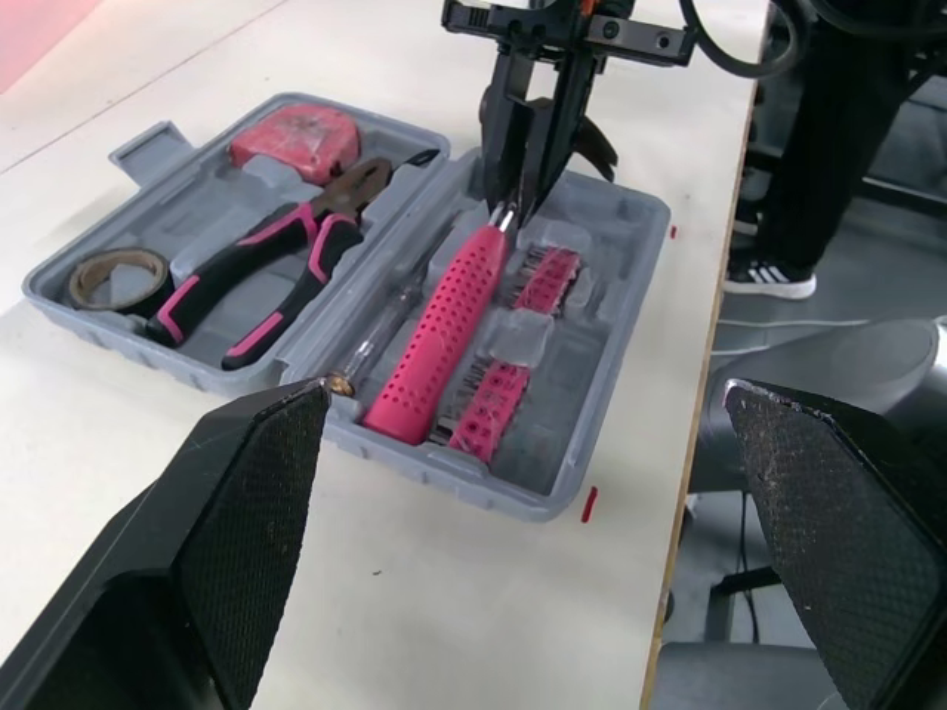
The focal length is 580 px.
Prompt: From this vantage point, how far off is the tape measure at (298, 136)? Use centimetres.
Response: 32.4 centimetres

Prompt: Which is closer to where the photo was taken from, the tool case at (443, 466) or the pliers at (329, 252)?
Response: the tool case

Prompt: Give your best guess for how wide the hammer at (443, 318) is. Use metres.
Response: 0.023 metres

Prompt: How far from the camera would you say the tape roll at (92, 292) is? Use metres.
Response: 0.255 metres

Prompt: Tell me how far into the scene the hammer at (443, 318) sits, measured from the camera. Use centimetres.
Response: 24.4 centimetres

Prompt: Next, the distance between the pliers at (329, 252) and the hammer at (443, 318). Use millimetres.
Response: 71 millimetres

